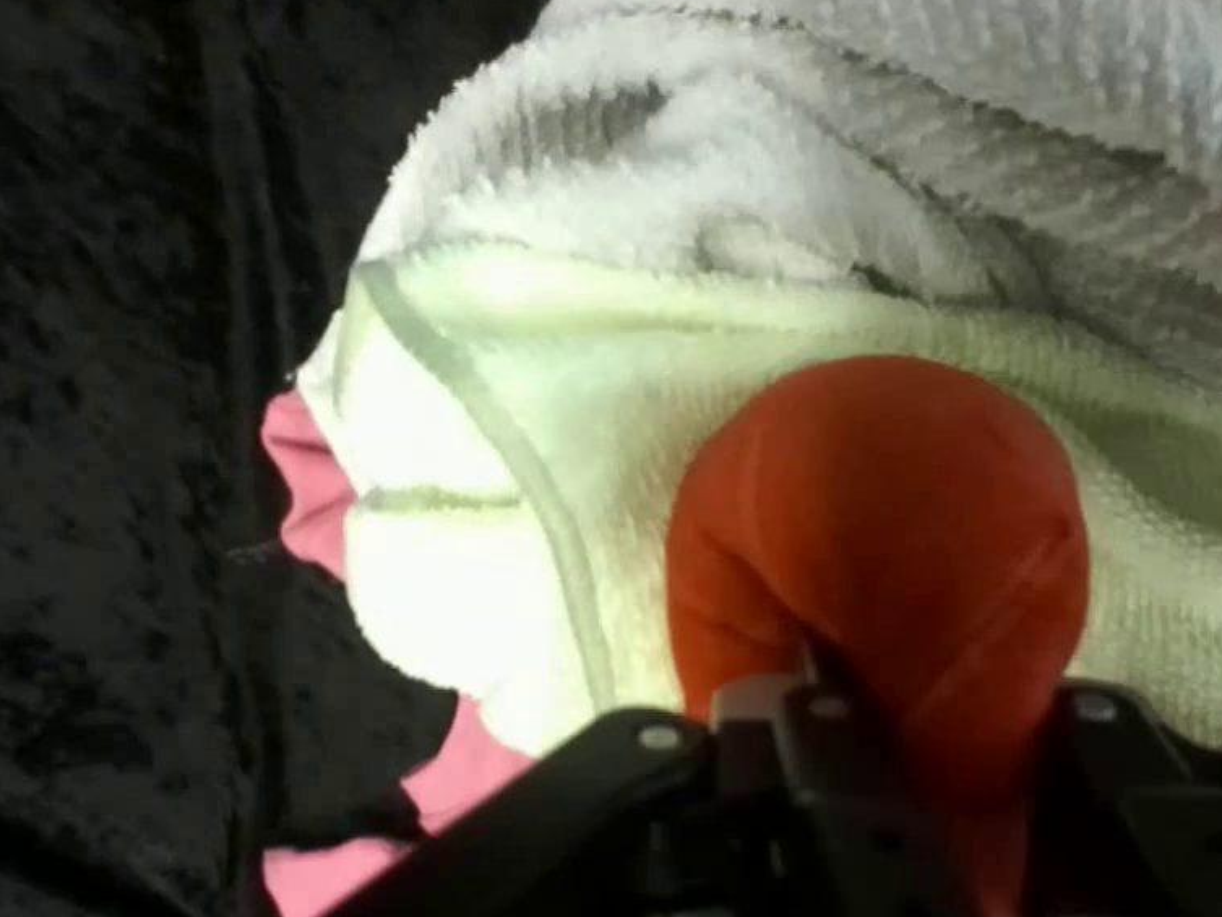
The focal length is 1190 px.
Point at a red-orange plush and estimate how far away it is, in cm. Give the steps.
Position in the image: (877, 515)
Edge pixels: (667, 568), (1065, 663)
Apparent size = √((1065 - 667)² + (663 - 568)²) = 409 px
True size ≈ 5.2 cm
Distance from the camera = focal length × true size / apparent size = 1190 × 5.2 / 409 = 15.1 cm
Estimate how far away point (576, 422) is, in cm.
18.2
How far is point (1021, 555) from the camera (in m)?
0.133
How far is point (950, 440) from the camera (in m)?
0.141
